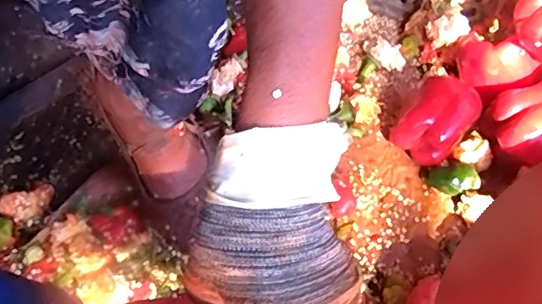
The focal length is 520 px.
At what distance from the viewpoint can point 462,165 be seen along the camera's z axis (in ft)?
1.690

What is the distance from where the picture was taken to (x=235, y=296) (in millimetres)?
252

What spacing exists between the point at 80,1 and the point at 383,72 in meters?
0.448

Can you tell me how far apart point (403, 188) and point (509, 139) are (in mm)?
112

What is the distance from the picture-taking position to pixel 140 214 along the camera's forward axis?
489 millimetres

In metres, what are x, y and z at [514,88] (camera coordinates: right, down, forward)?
(0.251, -0.065, 0.535)

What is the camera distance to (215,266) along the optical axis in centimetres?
26.1

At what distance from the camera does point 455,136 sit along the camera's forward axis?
0.507 meters

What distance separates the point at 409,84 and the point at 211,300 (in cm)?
42.3

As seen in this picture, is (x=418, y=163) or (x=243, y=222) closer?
(x=243, y=222)

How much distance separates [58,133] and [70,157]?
0.120 ft

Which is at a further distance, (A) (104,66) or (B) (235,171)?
(A) (104,66)

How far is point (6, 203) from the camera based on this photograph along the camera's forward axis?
0.468 meters

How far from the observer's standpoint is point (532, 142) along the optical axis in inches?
19.44

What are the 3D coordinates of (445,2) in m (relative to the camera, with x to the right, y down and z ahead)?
(0.200, -0.172, 0.596)

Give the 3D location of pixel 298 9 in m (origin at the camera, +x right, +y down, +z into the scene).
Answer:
(0.015, -0.077, 0.283)

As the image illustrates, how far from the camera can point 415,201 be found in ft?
1.741

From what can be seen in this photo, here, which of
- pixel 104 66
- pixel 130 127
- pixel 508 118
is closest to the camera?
pixel 104 66

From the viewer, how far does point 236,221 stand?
261mm

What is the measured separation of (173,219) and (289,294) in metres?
0.233

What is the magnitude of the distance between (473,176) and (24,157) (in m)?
0.459

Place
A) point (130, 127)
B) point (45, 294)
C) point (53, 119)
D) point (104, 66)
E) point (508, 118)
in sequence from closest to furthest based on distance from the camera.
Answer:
point (45, 294), point (104, 66), point (130, 127), point (508, 118), point (53, 119)

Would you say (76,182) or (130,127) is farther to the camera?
(76,182)
